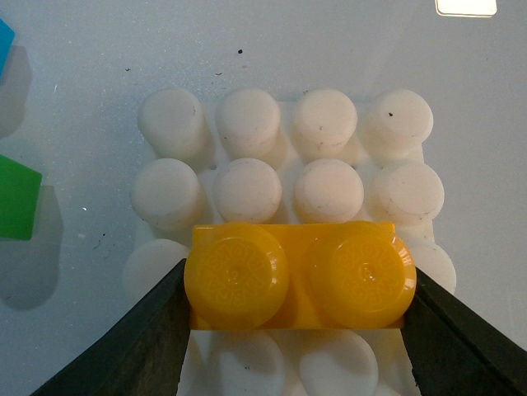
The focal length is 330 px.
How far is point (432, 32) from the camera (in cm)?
16.7
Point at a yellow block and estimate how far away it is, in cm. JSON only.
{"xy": [344, 275], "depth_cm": 7.9}
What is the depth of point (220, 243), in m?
0.081
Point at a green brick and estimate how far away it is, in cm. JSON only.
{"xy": [19, 181], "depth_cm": 12.9}
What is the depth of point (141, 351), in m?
0.065
